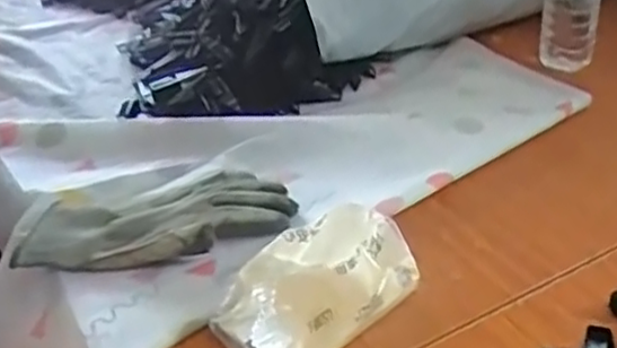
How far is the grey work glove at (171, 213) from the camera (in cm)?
65.6
